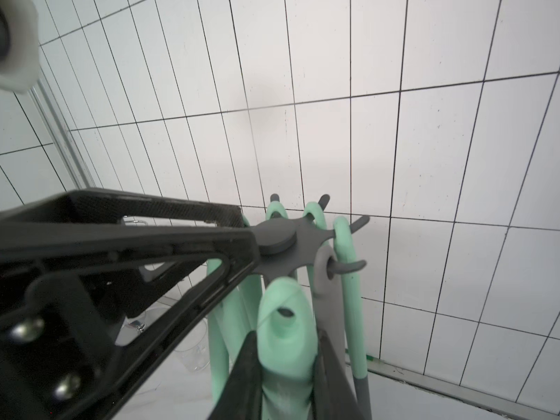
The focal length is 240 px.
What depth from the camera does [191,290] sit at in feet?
0.34

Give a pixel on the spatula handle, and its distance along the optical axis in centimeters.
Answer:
(284, 349), 7.4 centimeters

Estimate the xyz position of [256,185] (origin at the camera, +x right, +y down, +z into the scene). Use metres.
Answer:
(-0.041, -0.041, 0.425)

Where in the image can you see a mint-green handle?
(285, 290)

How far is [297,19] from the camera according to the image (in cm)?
28.9

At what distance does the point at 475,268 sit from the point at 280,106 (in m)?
0.35

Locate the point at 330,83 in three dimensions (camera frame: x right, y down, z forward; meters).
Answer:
(0.066, -0.153, 0.304)

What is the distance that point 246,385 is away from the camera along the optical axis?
0.218ft

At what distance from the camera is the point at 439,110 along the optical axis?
0.880 ft

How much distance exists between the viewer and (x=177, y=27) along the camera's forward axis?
0.36 metres

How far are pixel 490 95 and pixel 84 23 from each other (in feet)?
2.09

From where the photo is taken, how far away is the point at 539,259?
286mm

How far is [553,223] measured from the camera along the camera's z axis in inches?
10.41

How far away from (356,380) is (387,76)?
0.29 m

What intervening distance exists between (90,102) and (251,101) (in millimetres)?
396

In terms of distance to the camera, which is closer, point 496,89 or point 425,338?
point 496,89

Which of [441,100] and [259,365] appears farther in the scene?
[441,100]

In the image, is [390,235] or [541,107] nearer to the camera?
[541,107]

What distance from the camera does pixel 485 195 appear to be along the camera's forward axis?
0.28 meters
